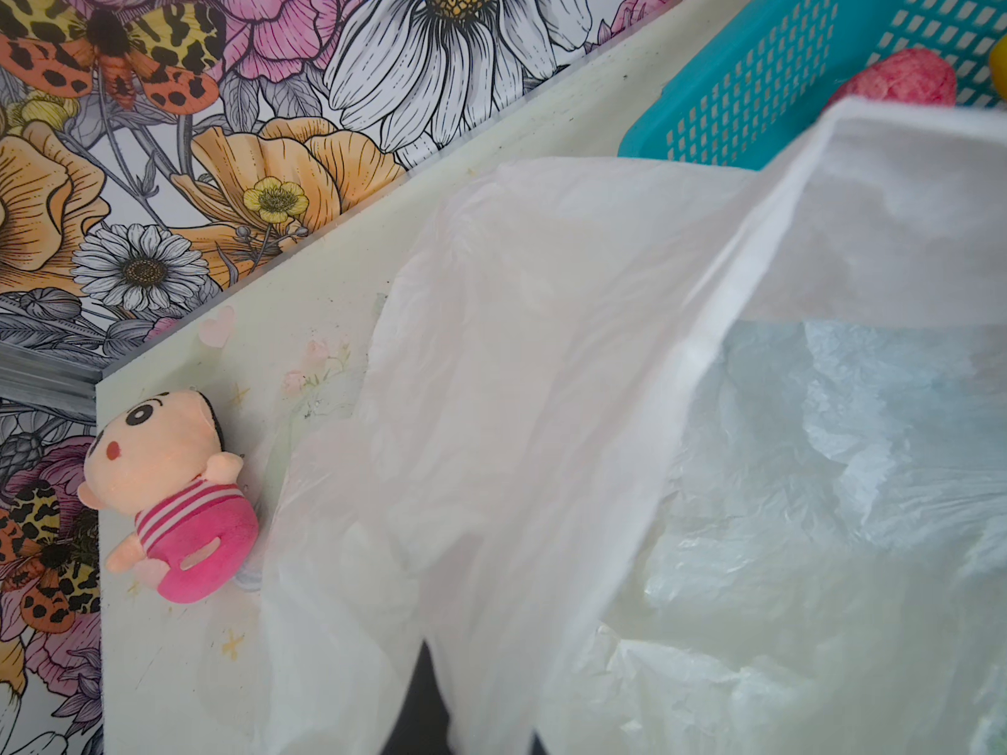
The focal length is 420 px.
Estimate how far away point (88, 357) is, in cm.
53.8
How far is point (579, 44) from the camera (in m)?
0.46
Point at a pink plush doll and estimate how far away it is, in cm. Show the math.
Pixel: (162, 470)
Endpoints: (133, 408), (206, 596)
Apparent size = √((206 - 133)² + (596 - 408)²) = 202 px
Physical size ≈ 16.6 cm
Distance from the camera = focal length · physical size / apparent size = 420 · 16.6 / 202 = 34.5 cm
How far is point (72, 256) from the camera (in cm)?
42.8
